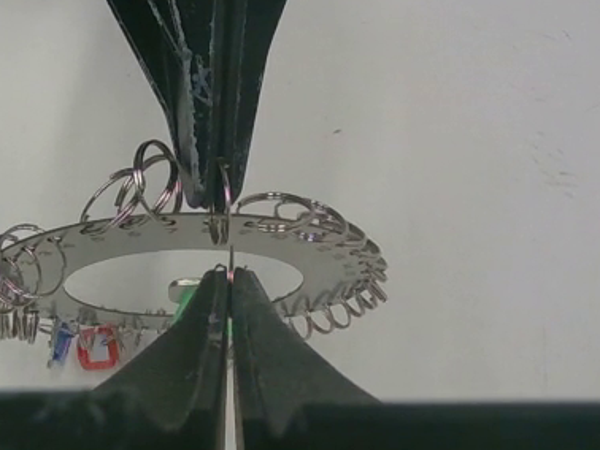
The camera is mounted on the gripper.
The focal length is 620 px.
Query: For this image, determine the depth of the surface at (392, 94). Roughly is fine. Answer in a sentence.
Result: The distance between the lens and the surface at (392, 94) is 49cm.
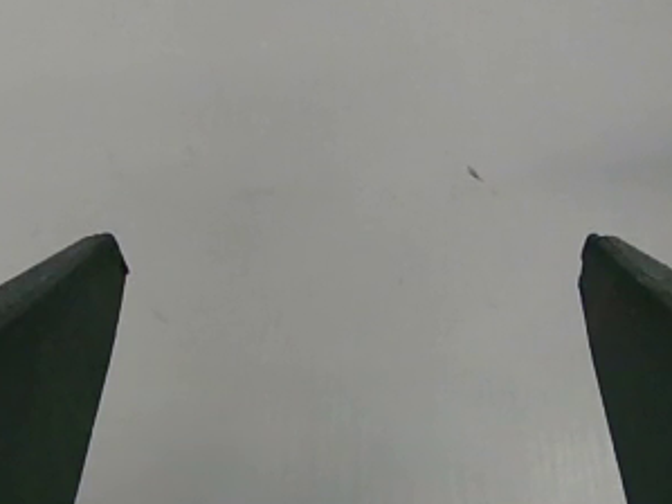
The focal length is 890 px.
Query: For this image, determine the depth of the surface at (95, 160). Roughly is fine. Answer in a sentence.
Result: The distance between the lens and the surface at (95, 160) is 36cm.
